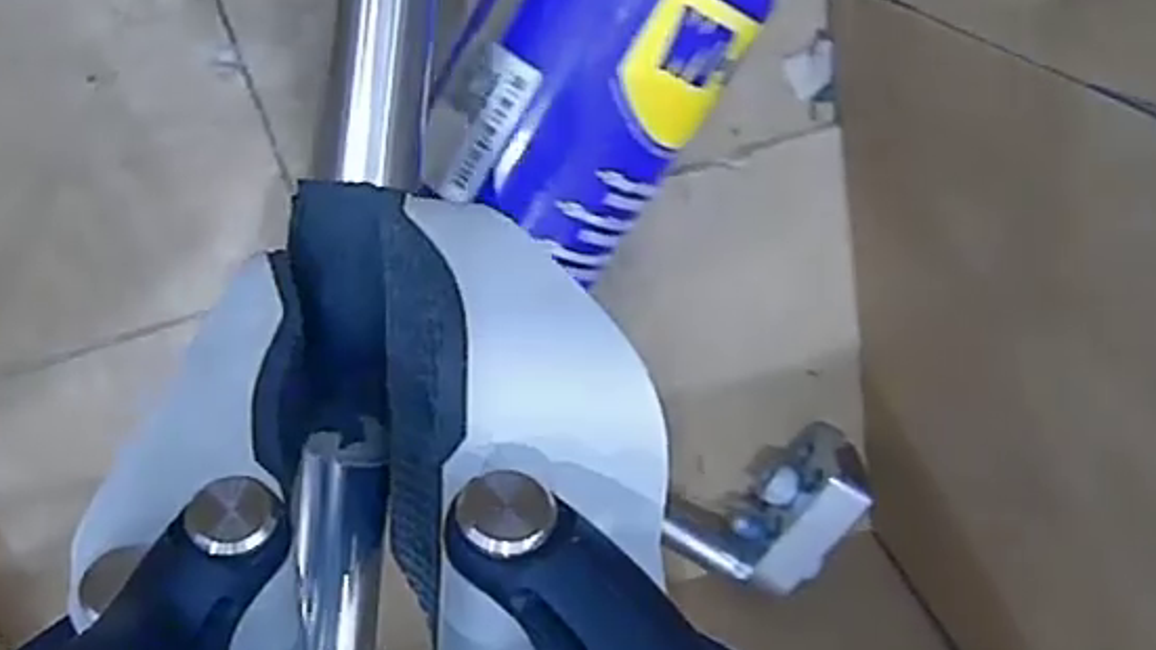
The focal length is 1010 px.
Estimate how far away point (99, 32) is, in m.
0.19
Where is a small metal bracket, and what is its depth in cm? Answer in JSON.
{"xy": [798, 495], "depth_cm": 22.6}
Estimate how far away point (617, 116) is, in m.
0.15
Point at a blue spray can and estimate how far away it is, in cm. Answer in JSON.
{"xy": [624, 32], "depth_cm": 14.8}
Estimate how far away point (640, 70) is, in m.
0.15
